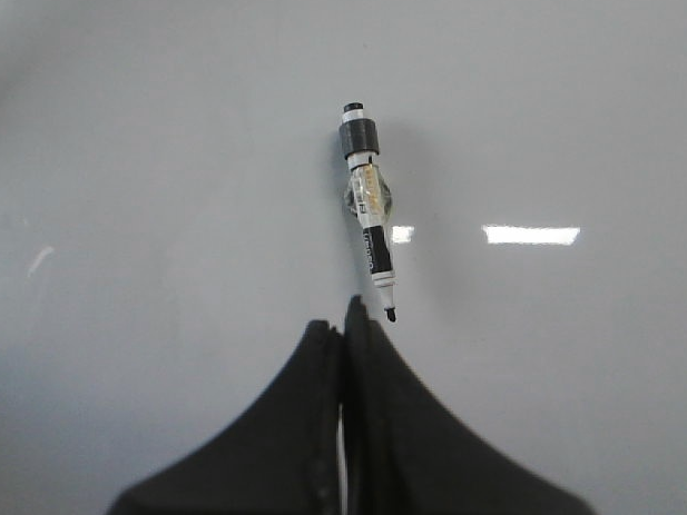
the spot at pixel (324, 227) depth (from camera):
36 cm
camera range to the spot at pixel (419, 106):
36 cm
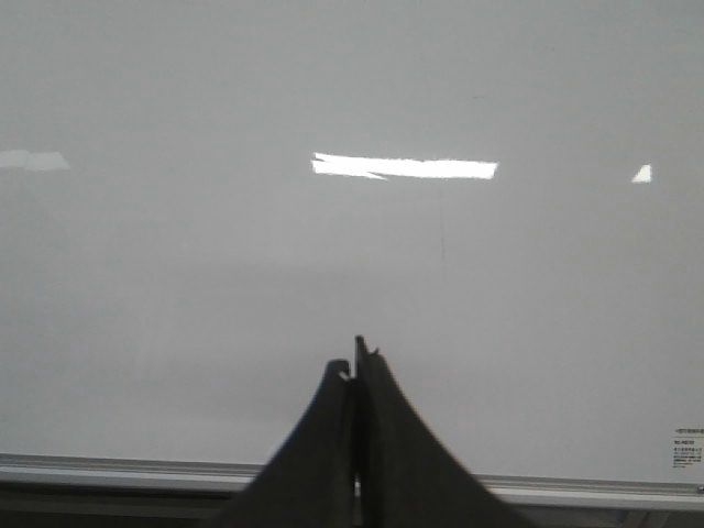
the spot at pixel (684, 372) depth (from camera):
37 cm
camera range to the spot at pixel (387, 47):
35 cm
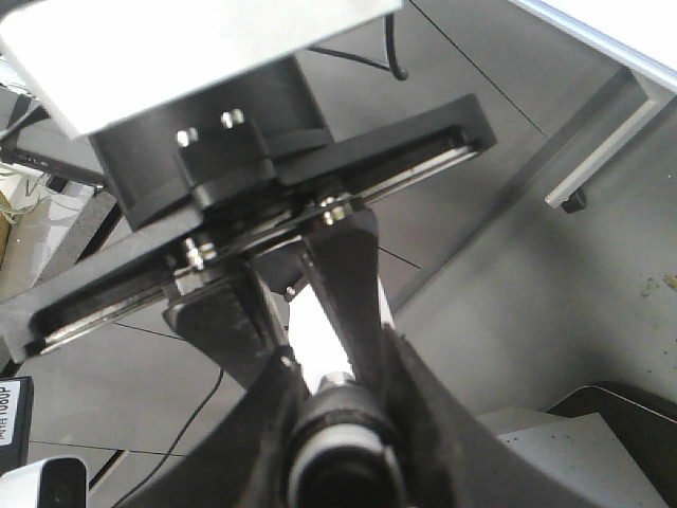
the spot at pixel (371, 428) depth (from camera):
8 cm
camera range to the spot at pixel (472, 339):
121 cm
